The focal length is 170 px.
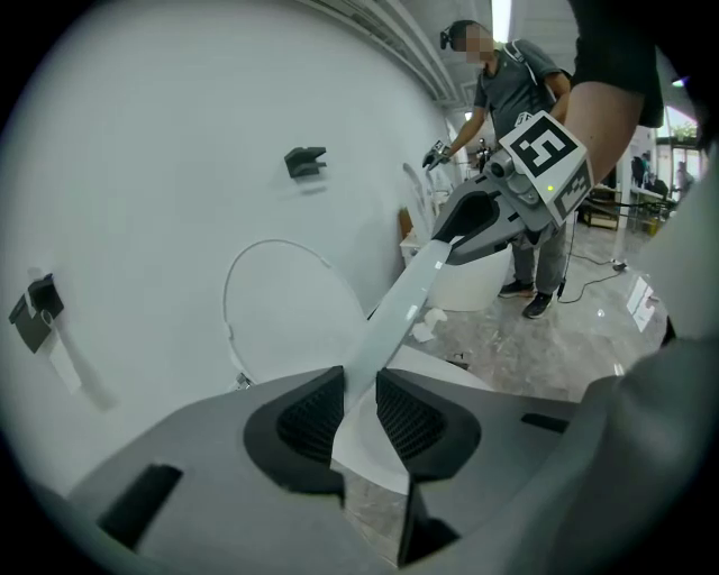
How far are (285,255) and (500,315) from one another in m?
1.239

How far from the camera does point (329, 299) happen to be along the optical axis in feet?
1.579

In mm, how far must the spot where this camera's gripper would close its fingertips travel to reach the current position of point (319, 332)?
373

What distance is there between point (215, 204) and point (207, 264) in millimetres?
206

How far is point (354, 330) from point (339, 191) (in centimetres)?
74.2

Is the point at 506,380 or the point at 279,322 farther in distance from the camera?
the point at 506,380

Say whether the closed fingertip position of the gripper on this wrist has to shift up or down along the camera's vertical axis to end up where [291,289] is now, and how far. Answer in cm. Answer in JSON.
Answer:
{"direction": "up", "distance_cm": 4.6}

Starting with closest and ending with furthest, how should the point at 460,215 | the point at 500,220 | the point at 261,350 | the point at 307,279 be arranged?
the point at 500,220, the point at 460,215, the point at 261,350, the point at 307,279

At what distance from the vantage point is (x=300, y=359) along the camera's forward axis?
0.404 metres

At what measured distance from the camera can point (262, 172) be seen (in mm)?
545

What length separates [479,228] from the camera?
6.51 inches

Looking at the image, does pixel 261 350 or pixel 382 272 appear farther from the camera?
pixel 382 272

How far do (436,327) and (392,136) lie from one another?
5.296 feet

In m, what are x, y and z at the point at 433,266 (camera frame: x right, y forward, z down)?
(0.076, 0.168, -0.021)

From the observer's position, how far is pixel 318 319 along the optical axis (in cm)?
45.6

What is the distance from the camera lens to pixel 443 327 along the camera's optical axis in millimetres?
1008

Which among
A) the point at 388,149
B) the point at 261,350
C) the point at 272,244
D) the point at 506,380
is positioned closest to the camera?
the point at 261,350

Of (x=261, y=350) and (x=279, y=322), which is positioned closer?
(x=261, y=350)

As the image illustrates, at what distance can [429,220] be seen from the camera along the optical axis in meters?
0.960

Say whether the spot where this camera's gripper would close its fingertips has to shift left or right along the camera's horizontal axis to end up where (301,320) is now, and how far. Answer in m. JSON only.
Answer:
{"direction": "left", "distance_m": 0.158}

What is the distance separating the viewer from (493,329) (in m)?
0.853

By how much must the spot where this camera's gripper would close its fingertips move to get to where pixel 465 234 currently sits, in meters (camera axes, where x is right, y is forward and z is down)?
(0.144, 0.106, -0.128)

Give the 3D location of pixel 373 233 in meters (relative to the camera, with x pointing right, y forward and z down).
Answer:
(0.093, 1.105, -0.358)

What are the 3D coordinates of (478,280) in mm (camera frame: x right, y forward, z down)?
(708, 899, -37)

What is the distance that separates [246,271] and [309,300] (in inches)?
6.85

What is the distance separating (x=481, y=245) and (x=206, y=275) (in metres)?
0.709

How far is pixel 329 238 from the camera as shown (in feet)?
2.760
